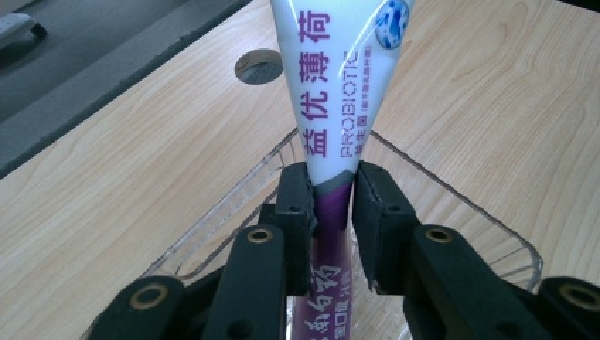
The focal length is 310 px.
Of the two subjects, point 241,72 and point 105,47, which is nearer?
point 241,72

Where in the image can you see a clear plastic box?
(234, 206)

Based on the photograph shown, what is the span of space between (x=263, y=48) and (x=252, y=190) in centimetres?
15.8

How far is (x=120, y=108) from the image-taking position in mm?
284

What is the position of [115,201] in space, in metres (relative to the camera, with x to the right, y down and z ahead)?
(-0.143, 0.024, 0.236)

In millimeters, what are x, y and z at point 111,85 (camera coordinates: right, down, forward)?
(-740, -330, 1192)

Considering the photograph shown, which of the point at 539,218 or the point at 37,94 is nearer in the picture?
the point at 539,218

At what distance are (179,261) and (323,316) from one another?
145 mm

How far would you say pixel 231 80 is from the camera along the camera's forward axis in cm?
29.0

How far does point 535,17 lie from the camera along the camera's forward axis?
11.80 inches

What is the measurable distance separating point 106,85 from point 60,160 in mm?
1132

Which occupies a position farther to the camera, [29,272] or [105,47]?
[105,47]

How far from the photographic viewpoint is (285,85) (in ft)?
0.924

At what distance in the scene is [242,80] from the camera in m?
0.294

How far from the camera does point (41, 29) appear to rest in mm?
1378

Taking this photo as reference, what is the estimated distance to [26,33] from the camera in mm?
1343

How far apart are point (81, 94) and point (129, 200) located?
1228 millimetres

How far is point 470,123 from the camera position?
0.804 feet
